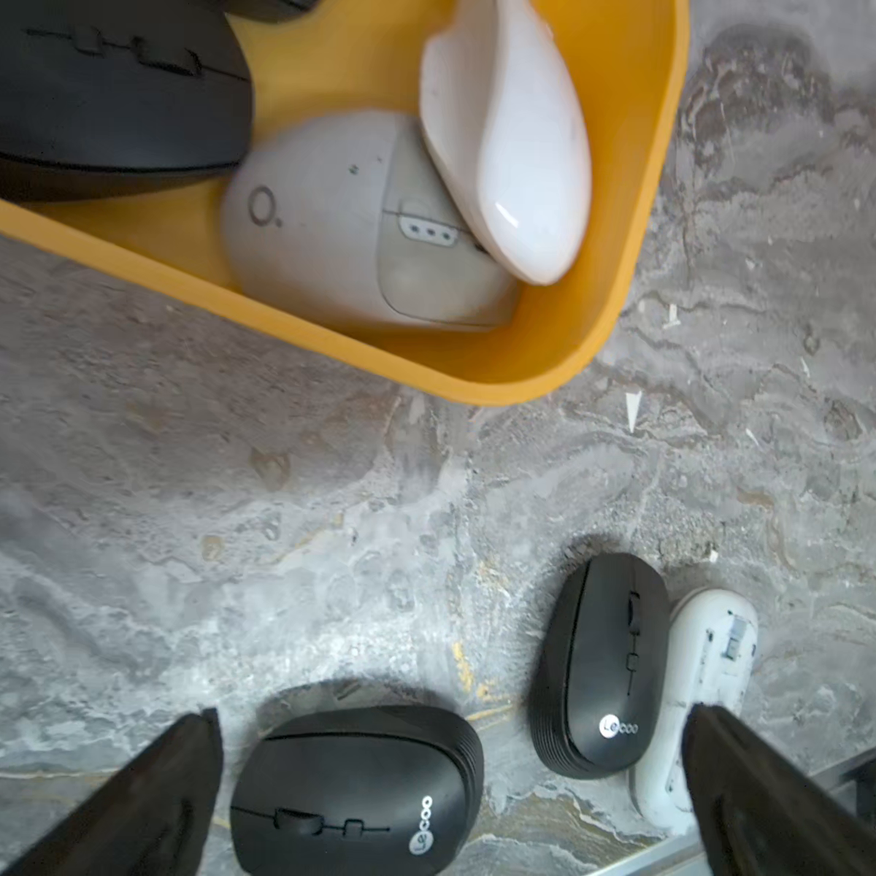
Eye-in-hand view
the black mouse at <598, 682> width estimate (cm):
5.6
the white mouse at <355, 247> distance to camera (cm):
15.0
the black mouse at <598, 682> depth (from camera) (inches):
8.4
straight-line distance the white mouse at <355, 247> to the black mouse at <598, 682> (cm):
18.9
